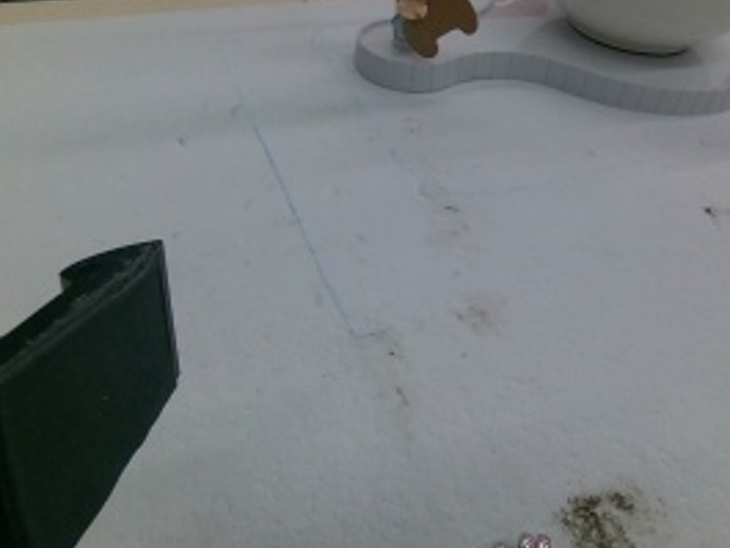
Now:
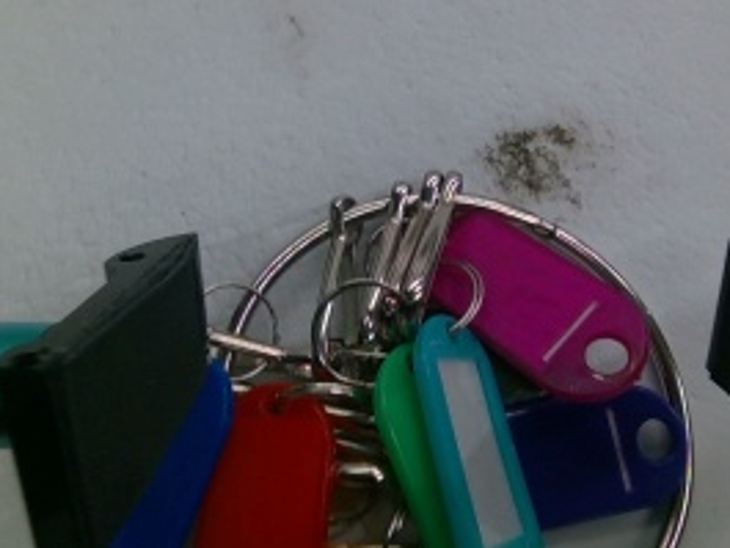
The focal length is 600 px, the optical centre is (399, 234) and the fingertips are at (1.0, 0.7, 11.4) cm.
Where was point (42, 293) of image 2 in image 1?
out of view
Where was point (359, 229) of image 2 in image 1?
out of view
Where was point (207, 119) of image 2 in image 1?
[332, 473]
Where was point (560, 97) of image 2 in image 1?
[616, 466]
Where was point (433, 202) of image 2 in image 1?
out of view
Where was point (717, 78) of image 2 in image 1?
out of view
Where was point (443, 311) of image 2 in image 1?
out of view
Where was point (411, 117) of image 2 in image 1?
[498, 479]
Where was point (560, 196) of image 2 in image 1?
out of view
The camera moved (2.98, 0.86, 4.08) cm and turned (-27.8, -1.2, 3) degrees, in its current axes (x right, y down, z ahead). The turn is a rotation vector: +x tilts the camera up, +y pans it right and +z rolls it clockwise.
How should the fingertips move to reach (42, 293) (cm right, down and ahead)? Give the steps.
Match in image 1: out of view, so can't triangulate
Depth by eye ≈ 12.1 cm
Right of the camera = (x − centre x) × depth / focal length = (42 − 399) × 12.1 / 600 = -7.2 cm
Down from the camera = (y − centre y) × depth / focal length = (293 − 234) × 12.1 / 600 = 1.2 cm
From the fingertips = (right, down, depth) − fingertips = (-7.2, 1.2, 12.1) − (1.0, 0.7, 11.4) = (-8.2, 0.5, 0.7) cm
Between the fingers? no
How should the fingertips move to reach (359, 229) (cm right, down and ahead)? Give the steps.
Match in image 1: out of view, so can't triangulate
Depth by eye ≈ 12.1 cm
Right of the camera = (x − centre x) × depth / focal length = (359 − 399) × 12.1 / 600 = -0.8 cm
Down from the camera = (y − centre y) × depth / focal length = (229 − 234) × 12.1 / 600 = -0.1 cm
From the fingertips = (right, down, depth) − fingertips = (-0.8, -0.1, 12.1) − (1.0, 0.7, 11.4) = (-1.8, -0.8, 0.7) cm
Between the fingers? maybe
